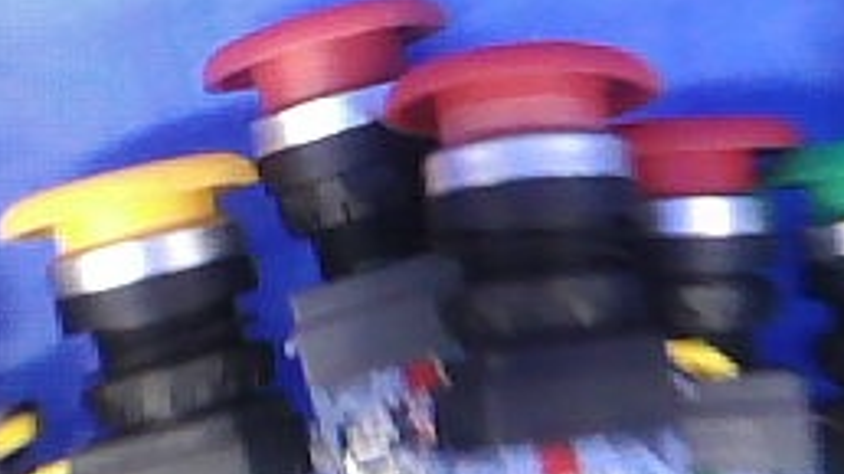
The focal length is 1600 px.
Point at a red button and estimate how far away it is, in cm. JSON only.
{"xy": [554, 86], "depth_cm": 21.1}
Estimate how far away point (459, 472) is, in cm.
20.4
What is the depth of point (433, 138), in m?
0.232
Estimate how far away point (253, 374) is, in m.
0.232
